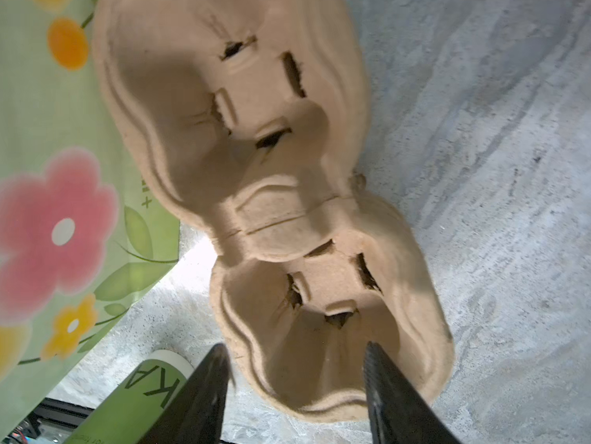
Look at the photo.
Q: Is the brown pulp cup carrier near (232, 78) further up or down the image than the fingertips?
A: Up.
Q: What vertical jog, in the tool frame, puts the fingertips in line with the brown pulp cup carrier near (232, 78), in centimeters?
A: 8.2cm up.
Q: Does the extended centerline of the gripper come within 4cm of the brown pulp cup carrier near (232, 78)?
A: No.
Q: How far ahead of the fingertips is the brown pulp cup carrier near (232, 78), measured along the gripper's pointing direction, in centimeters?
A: 8.5cm.
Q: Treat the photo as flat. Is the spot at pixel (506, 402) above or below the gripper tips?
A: Below.
